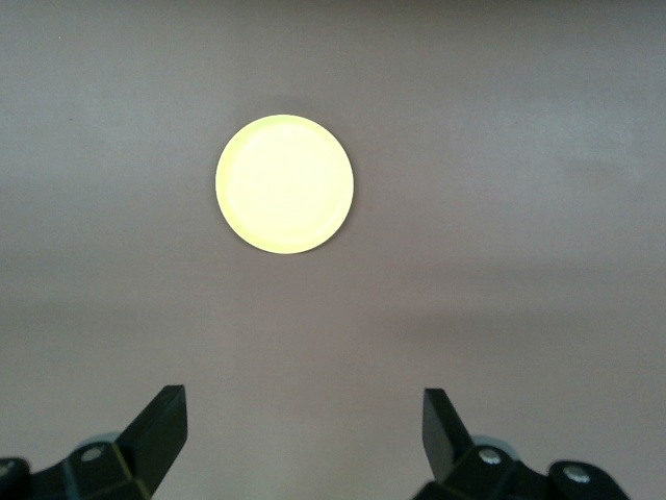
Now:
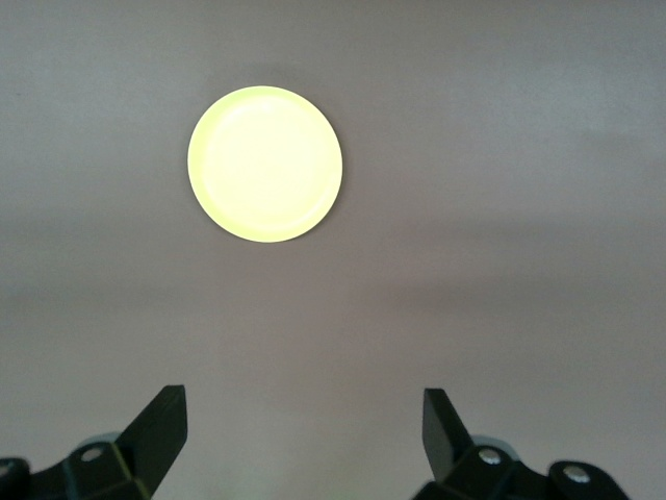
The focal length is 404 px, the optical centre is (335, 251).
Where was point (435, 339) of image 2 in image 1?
[437, 348]
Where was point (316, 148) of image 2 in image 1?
[330, 169]
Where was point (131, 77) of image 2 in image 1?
[169, 105]
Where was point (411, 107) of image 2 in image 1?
[415, 135]
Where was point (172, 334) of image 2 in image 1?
[192, 339]
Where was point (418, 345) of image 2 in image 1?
[422, 354]
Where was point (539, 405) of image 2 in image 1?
[537, 416]
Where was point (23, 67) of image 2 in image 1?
[77, 96]
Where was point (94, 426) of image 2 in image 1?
[113, 427]
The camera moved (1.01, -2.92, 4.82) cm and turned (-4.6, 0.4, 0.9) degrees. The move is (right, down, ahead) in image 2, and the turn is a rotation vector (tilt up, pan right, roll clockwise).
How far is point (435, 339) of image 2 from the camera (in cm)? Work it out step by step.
Same point in image 1: (437, 348)
Lens distortion: small
Corrected for the turn = (437, 348) rotated by (4.6, -0.4, -0.9) degrees = (434, 313)
Disparity in y = 313 − 339 = -26 px
Pixels from centre = 313 − 251 = 62 px
Depth = (focal length × move down − pixels from centre × move ahead) / disparity = (404 × (-2.92) − 62 × 4.82) / (-26) = (-1179.68 − 298.84) / (-26) = -1478.52 / (-26) = 56.9 cm
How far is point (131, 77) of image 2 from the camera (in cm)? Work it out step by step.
Same point in image 1: (169, 105)
Lens distortion: small
Corrected for the turn = (169, 105) rotated by (4.6, -0.4, -0.9) degrees = (158, 69)
Disparity in x = 158 − 131 = 27 px
Pixels from centre = 158 − 335 = -177 px
Depth = (focal length × move right − pixels from centre × move ahead) / disparity = (404 × 1.01 − (-177) × 4.82) / 27 = (408.04 − (-853.14)) / 27 = 1261.18 / 27 = 46.7 cm
